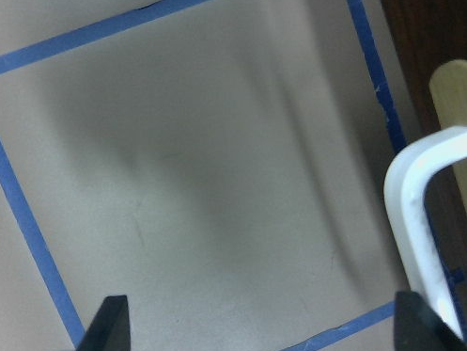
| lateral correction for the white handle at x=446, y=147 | right |
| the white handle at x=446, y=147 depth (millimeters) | 155 |
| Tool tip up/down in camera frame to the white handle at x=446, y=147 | up |
